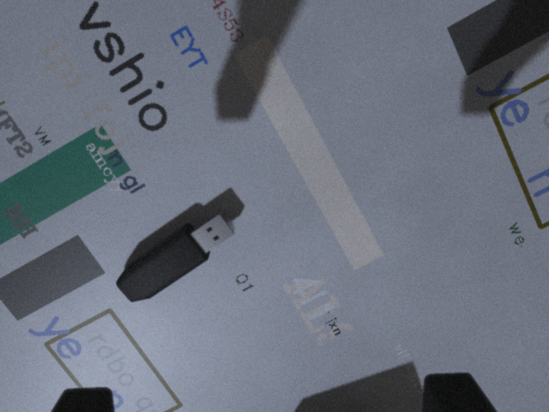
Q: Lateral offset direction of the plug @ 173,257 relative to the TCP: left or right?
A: left
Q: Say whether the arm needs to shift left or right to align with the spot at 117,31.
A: left
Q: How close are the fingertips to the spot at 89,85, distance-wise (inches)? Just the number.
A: 4.2
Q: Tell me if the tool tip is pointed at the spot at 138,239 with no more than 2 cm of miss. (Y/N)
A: N.
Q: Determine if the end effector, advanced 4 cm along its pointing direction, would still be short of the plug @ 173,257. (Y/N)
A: Y.
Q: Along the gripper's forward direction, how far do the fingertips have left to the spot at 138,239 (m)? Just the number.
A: 0.072
